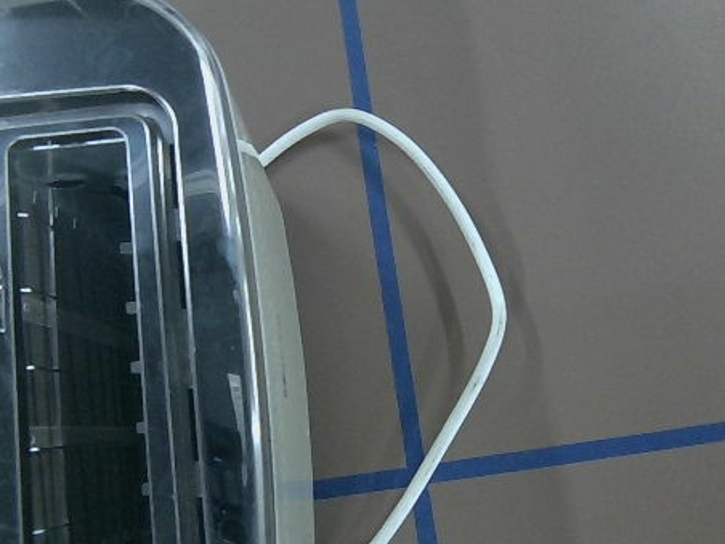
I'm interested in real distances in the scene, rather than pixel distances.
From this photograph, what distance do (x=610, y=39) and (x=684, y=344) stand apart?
0.182 m

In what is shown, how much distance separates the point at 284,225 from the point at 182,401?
0.662 feet

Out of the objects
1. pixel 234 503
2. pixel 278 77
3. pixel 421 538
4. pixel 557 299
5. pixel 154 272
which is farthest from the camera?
pixel 278 77

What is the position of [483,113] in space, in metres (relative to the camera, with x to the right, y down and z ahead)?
(0.070, -0.091, 0.428)

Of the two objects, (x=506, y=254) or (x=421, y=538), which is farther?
(x=506, y=254)

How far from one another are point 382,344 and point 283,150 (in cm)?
12.2

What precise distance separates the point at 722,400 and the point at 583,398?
0.247 ft

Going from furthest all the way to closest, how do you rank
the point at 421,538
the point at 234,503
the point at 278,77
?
the point at 278,77
the point at 421,538
the point at 234,503

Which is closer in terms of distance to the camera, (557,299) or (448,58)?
(557,299)

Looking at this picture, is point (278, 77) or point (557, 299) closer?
point (557, 299)

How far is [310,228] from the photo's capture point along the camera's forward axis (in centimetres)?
41.6

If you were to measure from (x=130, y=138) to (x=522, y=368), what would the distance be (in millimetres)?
245

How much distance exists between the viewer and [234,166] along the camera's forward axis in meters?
0.230

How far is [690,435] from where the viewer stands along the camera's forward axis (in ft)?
1.281

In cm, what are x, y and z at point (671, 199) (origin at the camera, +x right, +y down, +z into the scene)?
(17.4, -4.1, 41.6)

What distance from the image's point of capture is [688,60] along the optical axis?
17.04 inches

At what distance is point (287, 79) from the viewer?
43.4 cm

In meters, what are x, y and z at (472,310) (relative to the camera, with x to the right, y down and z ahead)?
(0.060, 0.021, 0.405)

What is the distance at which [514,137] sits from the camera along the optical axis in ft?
1.395

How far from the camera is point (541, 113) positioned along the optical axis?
428 millimetres

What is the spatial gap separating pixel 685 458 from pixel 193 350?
0.288 meters

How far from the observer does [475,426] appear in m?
0.393

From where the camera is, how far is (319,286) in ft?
1.342
